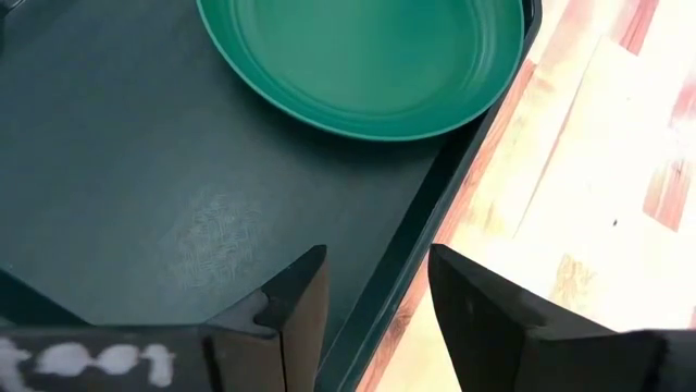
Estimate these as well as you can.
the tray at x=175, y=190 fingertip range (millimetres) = 184
